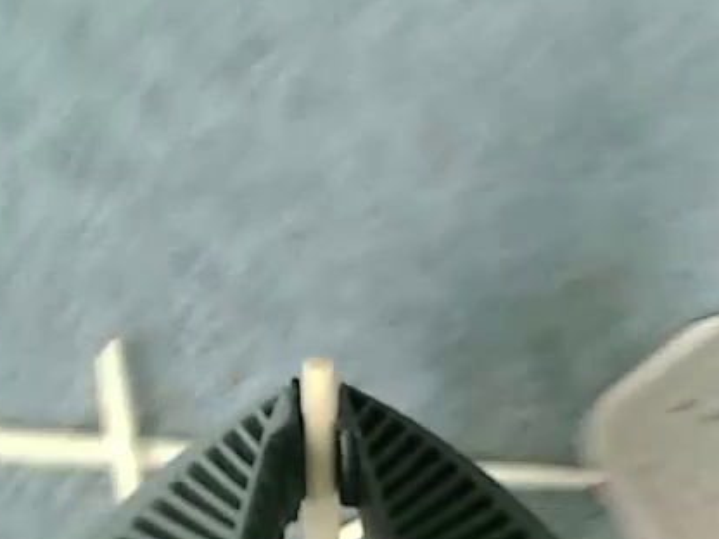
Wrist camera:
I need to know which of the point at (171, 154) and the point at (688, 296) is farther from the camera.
The point at (688, 296).
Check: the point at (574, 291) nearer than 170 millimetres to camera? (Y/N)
N.
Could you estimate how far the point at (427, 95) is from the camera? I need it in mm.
Roughly 246 millimetres.
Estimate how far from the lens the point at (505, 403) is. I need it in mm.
Roughly 250 millimetres.
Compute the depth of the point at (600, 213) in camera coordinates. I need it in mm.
Roughly 258 millimetres.
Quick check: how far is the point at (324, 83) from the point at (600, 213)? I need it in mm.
Roughly 100 millimetres.
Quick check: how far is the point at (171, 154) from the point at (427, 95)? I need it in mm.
Roughly 80 millimetres.
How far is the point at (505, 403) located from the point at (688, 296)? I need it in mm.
Roughly 75 millimetres.
